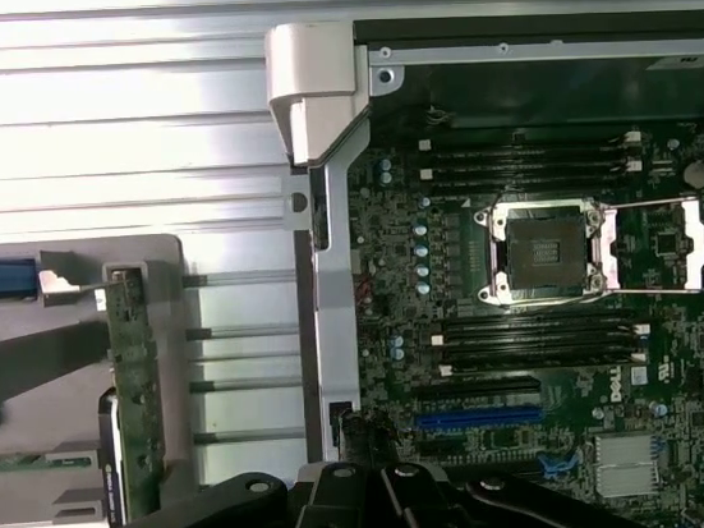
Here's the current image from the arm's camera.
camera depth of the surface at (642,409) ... 369 mm
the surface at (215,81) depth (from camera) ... 372 mm
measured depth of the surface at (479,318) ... 362 mm
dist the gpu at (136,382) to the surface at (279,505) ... 247 mm
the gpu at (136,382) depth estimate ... 310 mm
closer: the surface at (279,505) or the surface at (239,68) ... the surface at (279,505)
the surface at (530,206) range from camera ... 364 mm
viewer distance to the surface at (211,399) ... 373 mm
